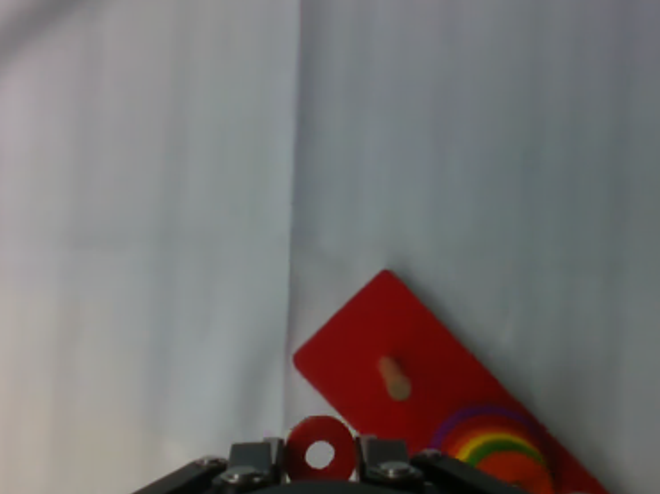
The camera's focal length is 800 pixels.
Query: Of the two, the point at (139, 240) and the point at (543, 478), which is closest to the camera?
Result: point at (543, 478)
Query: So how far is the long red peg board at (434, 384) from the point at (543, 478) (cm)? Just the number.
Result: 6
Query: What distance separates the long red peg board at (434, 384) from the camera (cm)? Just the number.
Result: 34
